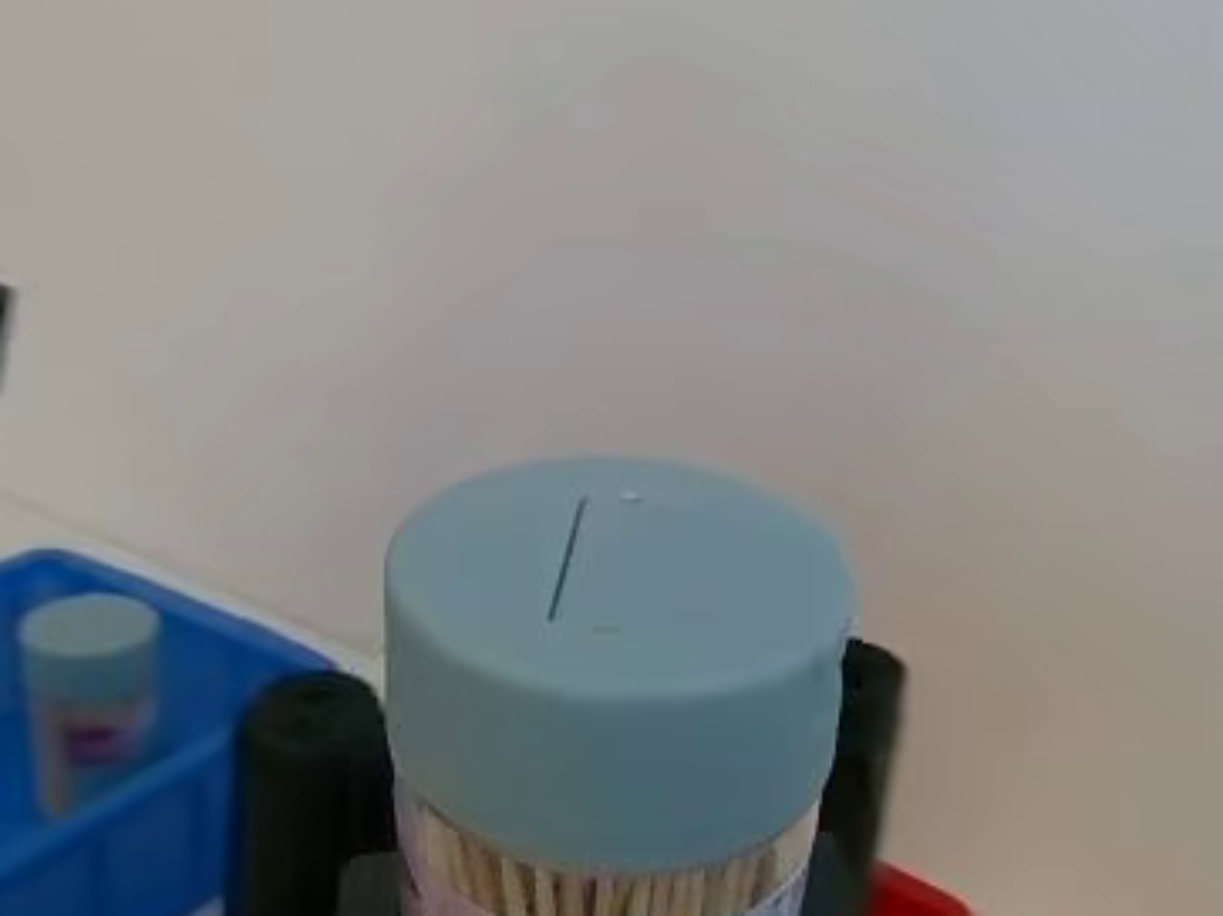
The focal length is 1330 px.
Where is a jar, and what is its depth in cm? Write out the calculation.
Location: (614, 631)
Edge pixels: (399, 820), (813, 820)
Apparent span = 813 − 399 = 414 px
True span ≈ 4.0 cm
Distance = focal length × true span ÷ apparent span = 1330 × 4.0 ÷ 414 = 12.9 cm
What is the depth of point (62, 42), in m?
0.660
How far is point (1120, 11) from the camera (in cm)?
40.1
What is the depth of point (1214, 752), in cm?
44.8
